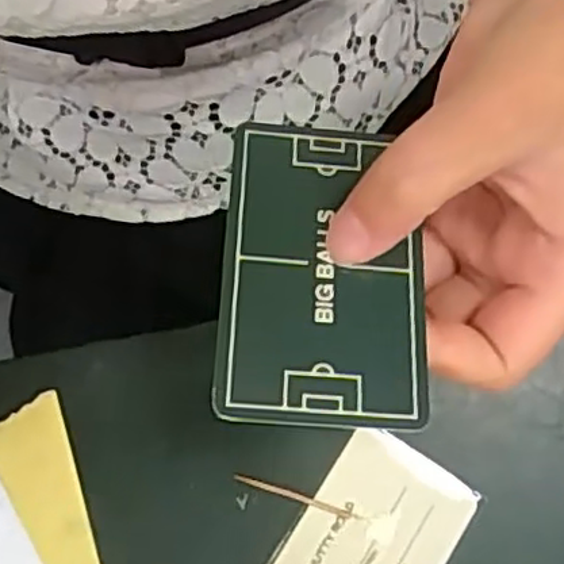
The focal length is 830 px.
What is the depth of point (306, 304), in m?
0.221
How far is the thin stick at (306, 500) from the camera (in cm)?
31.7
